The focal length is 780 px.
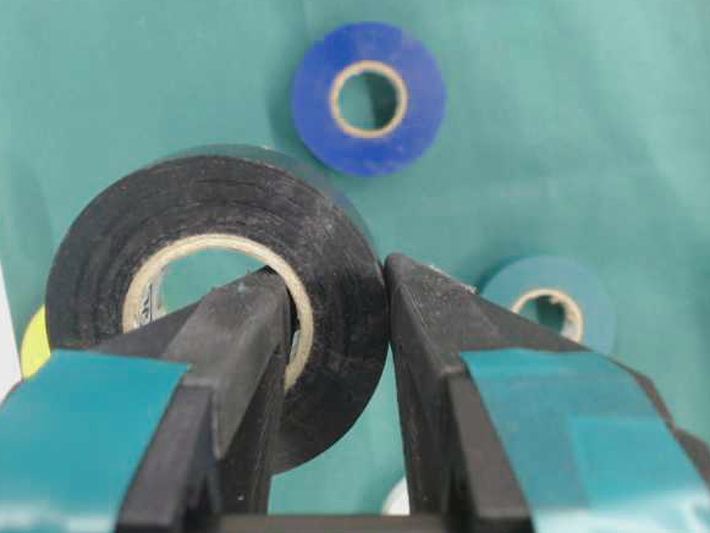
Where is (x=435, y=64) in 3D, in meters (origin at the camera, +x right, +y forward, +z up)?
(0.040, 0.386, 0.101)

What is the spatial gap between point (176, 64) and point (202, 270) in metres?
0.108

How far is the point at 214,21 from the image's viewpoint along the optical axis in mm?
397

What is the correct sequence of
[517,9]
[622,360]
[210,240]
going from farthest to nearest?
[517,9], [210,240], [622,360]

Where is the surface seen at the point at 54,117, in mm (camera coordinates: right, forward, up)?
(-157, 399, 77)

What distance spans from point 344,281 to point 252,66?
29.4 centimetres

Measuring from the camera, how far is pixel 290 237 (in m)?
0.128

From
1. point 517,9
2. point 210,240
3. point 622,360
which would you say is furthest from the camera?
point 517,9

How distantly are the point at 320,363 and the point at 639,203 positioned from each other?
12.66 inches

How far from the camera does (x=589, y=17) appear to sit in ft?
1.320

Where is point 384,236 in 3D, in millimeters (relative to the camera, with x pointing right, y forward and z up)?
(15, 410, 16)

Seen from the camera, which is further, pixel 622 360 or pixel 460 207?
pixel 460 207

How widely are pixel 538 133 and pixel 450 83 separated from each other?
2.09 inches

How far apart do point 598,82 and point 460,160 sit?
0.082 metres

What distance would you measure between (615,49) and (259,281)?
34.0 centimetres

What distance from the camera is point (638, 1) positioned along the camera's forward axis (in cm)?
40.2

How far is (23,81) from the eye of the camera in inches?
15.62

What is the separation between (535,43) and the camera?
0.403 metres

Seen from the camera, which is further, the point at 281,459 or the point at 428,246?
the point at 428,246

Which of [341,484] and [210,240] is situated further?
[341,484]

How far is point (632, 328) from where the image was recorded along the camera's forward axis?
118 mm

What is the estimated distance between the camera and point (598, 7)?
402mm

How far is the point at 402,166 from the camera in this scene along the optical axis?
39.0 centimetres
